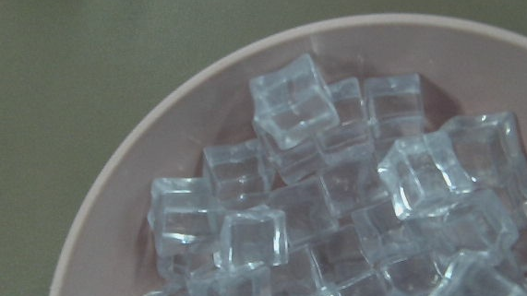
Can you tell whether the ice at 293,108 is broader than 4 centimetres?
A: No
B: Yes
A

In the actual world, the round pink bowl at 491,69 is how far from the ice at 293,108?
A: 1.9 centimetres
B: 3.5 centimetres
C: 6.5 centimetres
C

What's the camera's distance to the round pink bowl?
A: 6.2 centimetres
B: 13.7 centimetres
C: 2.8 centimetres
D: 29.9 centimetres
B

